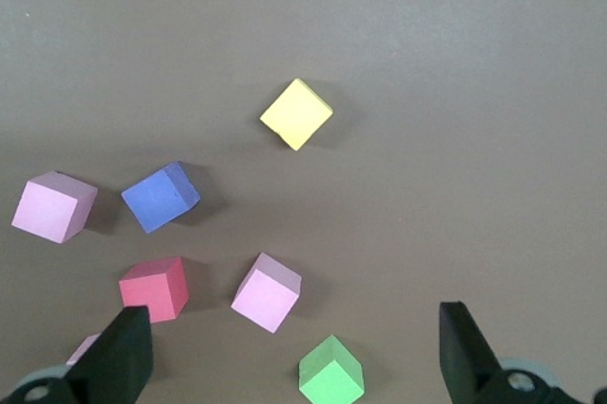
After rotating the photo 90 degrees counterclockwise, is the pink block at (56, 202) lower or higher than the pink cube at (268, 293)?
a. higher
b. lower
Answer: b
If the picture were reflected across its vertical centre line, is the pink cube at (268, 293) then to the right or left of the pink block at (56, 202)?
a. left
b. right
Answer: a
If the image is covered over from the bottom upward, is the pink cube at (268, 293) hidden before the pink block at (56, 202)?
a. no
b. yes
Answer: b
